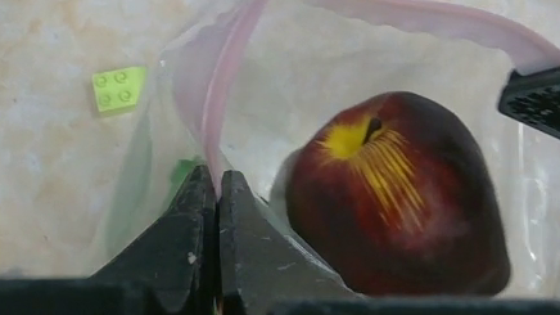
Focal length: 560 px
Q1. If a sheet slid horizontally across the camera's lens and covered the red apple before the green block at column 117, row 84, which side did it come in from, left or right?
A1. right

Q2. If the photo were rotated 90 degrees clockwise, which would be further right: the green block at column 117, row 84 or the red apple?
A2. the green block

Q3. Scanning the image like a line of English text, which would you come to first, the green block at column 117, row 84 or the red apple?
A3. the green block

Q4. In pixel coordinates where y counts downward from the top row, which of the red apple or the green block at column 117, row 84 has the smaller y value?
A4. the green block

